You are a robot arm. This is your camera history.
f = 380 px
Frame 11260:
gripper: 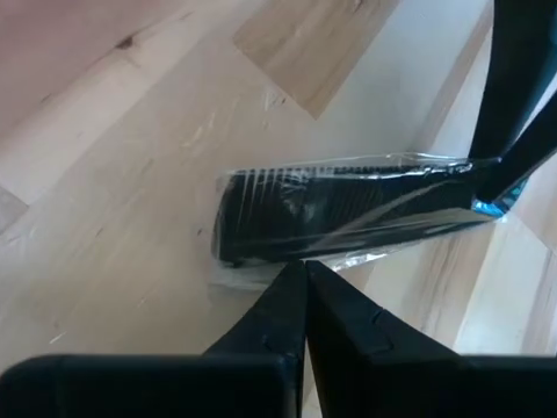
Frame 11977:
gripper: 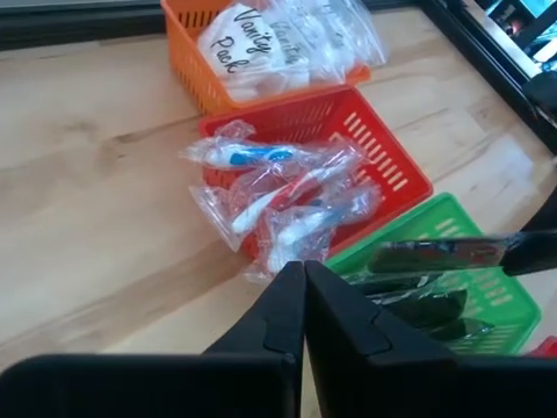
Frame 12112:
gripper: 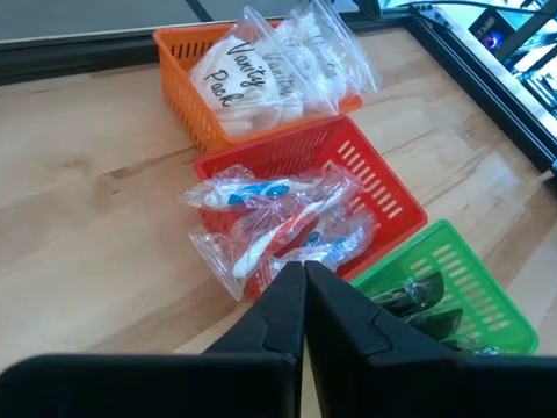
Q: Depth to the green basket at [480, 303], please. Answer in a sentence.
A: The photo places the green basket at [480, 303] at a depth of 29.7 cm.
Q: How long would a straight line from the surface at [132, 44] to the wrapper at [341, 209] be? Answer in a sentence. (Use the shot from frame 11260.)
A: A straight line from the surface at [132, 44] to the wrapper at [341, 209] would be 7.1 cm long.
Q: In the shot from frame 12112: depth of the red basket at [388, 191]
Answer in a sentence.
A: The red basket at [388, 191] sits 31.1 cm from the camera.
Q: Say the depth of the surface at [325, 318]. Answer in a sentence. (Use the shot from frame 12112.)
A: The distance between the lens and the surface at [325, 318] is 7.8 cm.
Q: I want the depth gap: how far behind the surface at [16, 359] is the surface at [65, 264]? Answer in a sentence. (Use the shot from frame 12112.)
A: The additional distance from the camera to the surface at [65, 264], beyond the surface at [16, 359], is 3.3 cm.
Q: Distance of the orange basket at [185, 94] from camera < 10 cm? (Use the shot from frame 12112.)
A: No.
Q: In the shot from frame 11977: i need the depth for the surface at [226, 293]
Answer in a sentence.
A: The distance from the camera to the surface at [226, 293] is 24.9 cm.
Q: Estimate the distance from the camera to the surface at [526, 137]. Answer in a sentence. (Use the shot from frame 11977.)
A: From the look of it, the surface at [526, 137] is 52.4 cm from the camera.
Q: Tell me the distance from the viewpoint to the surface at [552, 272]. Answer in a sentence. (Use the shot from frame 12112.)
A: Relative to the camera, the surface at [552, 272] sits at a depth of 42.9 cm.
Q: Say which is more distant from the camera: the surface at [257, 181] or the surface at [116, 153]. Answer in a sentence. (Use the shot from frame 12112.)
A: Of the surface at [257, 181] and the surface at [116, 153], the camera is farther from the surface at [116, 153].
